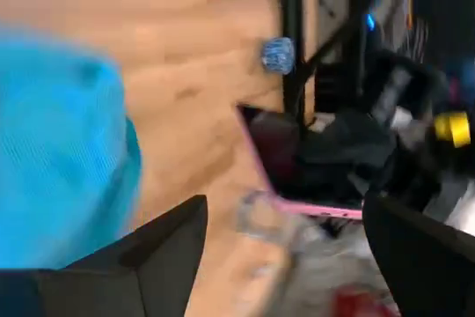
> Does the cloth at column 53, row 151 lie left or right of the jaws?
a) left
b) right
a
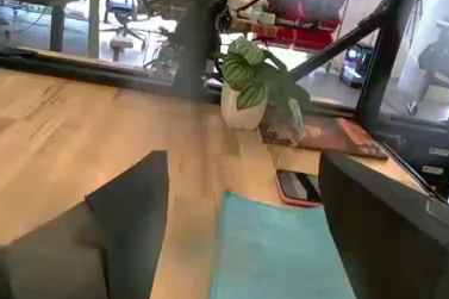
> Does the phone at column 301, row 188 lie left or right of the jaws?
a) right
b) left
a
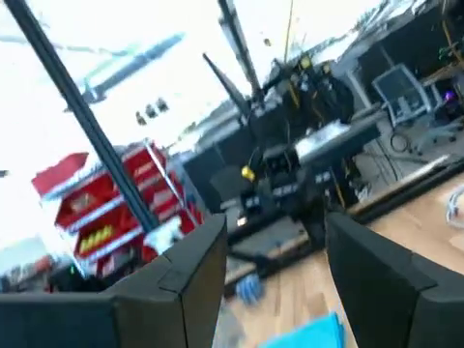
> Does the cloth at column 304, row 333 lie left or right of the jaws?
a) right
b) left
a
